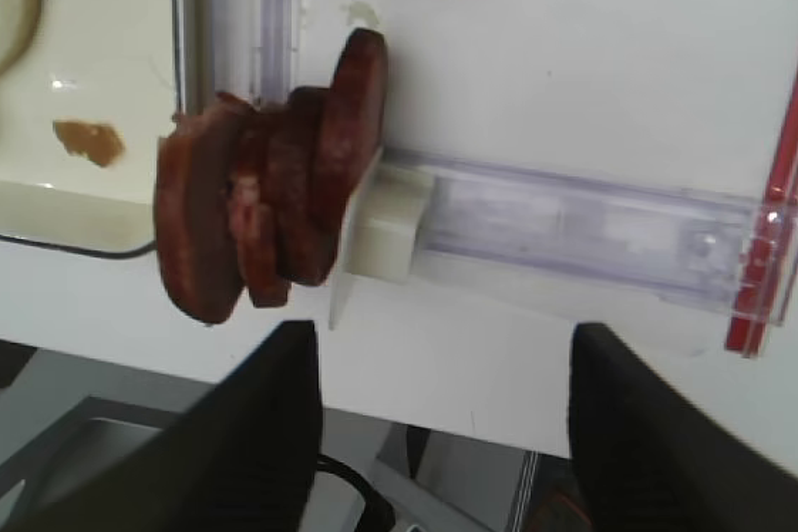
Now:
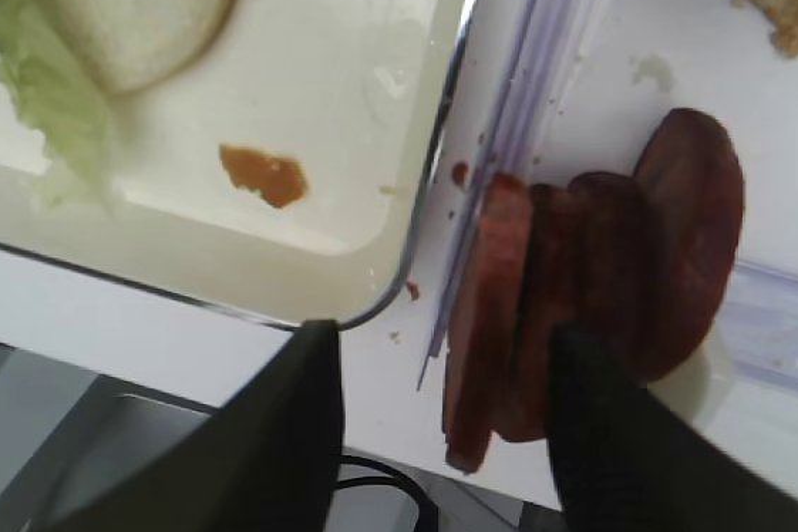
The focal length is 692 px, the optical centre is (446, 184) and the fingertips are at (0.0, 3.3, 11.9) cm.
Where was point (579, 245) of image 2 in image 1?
[269, 131]
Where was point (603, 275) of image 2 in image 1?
[279, 147]
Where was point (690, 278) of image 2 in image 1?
[331, 137]
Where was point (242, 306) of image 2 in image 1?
[70, 243]
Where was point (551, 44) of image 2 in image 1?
[278, 4]
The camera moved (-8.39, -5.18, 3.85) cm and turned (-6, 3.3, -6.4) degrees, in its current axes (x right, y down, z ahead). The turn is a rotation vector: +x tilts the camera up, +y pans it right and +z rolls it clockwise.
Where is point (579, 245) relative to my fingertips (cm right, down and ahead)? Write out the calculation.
In image 1: (269, 131)
Lens distortion: small
Without the rotation = (269, 131) rotated by (6, -3.3, 6.4) degrees = (234, 33)
Parallax in x = 234 - 579 = -345 px
Pixels from centre = 234 - 446 = -212 px
Depth = (focal length × move right - pixels from centre × move ahead) / parallax = (692 × (-8.39) - (-212) × 3.85) / (-345) = (-5805.88 - (-816.2)) / (-345) = -4989.68 / (-345) = 14.5 cm
Right of the camera = (x - centre x) × depth / focal length = (579 - 446) × 14.5 / 692 = 2.8 cm
Down from the camera = (y - centre y) × depth / focal length = (245 - 184) × 14.5 / 692 = 1.3 cm
Offset = (right, down, depth) - fingertips = (2.8, 1.3, 14.5) - (0.0, 3.3, 11.9) = (2.8, -2.0, 2.6) cm
Between the fingers? no
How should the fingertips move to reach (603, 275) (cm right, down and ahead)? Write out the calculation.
In image 1: (279, 147)
Lens distortion: small
Without the rotation = (279, 147) rotated by (6, -3.3, 6.4) degrees = (243, 51)
Parallax in x = 243 - 603 = -360 px
Pixels from centre = 243 - 446 = -203 px
Depth = (focal length × move right - pixels from centre × move ahead) / parallax = (692 × (-8.39) - (-203) × 3.85) / (-360) = (-5805.88 - (-781.55)) / (-360) = -5024.33 / (-360) = 14.0 cm
Right of the camera = (x - centre x) × depth / focal length = (603 - 446) × 14.0 / 692 = 3.2 cm
Down from the camera = (y - centre y) × depth / focal length = (275 - 184) × 14.0 / 692 = 1.8 cm
Offset = (right, down, depth) - fingertips = (3.2, 1.8, 14.0) - (0.0, 3.3, 11.9) = (3.2, -1.5, 2.1) cm
Between the fingers? no
